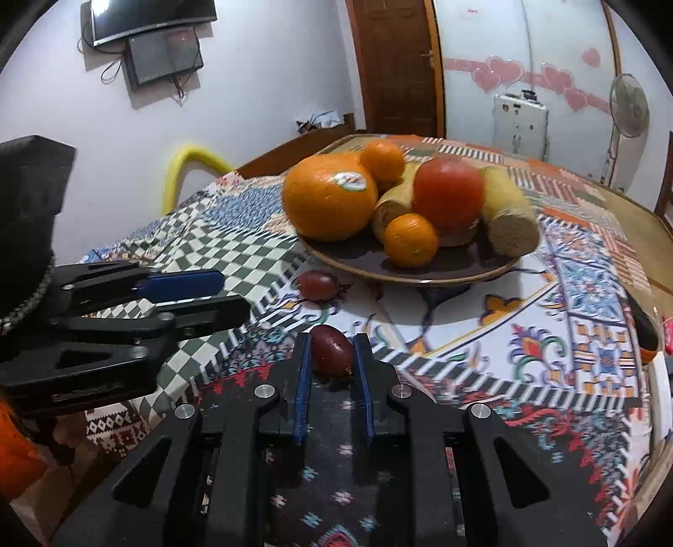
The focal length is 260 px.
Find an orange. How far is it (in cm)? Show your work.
Pixel: (410, 238)
Endpoints: (411, 213), (411, 267)
Apparent size = 267 - 213 = 54 px
True size ≈ 3.3 cm
Distance from the camera = focal length × true size / apparent size = 260 × 3.3 / 54 = 15.9 cm
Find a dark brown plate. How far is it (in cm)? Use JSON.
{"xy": [361, 255], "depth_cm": 18.1}
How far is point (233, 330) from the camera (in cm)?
16.0
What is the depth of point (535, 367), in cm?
10.5
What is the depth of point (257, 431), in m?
0.063
